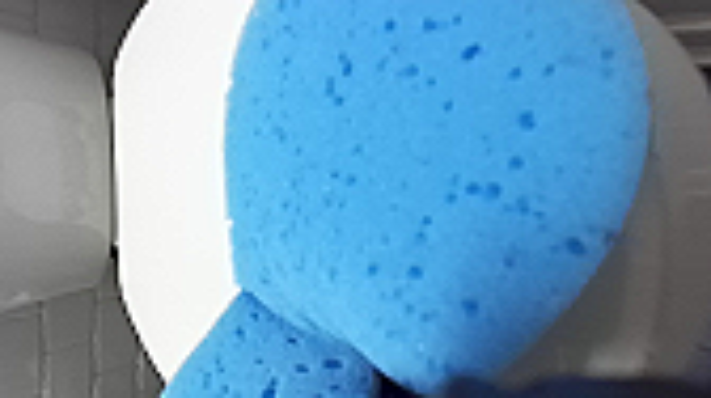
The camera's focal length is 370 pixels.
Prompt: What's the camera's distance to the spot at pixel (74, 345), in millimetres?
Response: roughly 701 mm

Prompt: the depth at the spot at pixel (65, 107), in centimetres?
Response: roughly 45.0 cm

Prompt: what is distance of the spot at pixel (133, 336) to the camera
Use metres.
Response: roughly 0.775 m

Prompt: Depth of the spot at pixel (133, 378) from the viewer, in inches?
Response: roughly 31.4 in

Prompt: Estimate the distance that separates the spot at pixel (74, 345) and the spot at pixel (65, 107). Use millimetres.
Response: roughly 495 mm

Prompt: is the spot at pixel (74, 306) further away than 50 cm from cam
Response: yes

